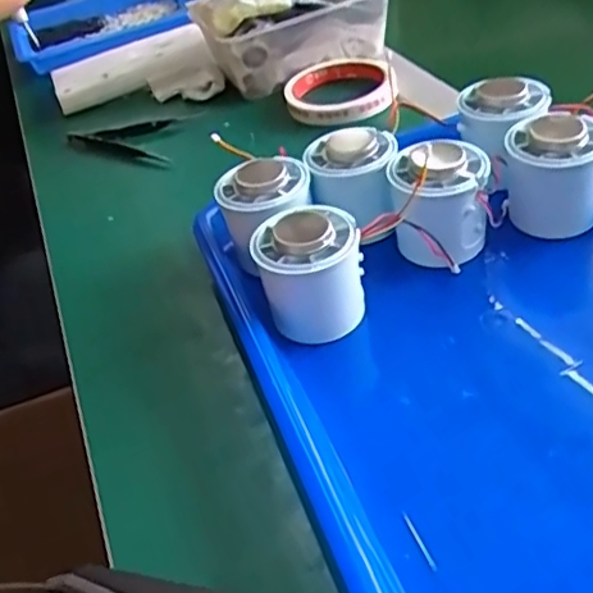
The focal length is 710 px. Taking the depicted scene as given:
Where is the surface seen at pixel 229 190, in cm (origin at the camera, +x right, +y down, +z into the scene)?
(-3.8, -6.1, 40.6)

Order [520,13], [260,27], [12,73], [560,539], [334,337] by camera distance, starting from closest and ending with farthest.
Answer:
[560,539], [334,337], [260,27], [12,73], [520,13]

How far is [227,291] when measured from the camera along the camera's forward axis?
401 millimetres

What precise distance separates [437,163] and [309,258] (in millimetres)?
88

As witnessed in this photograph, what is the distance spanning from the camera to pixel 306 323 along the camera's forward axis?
0.363 meters

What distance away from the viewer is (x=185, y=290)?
1.482 ft

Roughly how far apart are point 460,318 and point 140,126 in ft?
1.177

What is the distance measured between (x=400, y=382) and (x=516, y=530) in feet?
0.291

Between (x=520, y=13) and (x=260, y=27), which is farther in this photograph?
(x=520, y=13)

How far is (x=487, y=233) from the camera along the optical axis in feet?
1.343

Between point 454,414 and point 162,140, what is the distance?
390mm

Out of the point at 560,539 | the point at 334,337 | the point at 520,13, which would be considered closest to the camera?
the point at 560,539

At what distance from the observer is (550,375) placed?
0.330m

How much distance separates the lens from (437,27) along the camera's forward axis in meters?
1.406

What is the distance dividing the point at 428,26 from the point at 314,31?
2.939 feet

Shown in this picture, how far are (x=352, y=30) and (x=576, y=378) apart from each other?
398mm

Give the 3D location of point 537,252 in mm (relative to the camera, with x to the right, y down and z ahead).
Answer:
(144, -26, 423)

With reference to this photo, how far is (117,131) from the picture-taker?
1.992 ft

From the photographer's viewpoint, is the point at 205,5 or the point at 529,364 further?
the point at 205,5

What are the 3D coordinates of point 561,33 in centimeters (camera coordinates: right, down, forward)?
(54.9, -54.4, 145.0)

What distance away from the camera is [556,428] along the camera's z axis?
0.307m

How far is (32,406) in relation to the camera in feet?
2.615

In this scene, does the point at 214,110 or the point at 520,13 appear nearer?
the point at 214,110
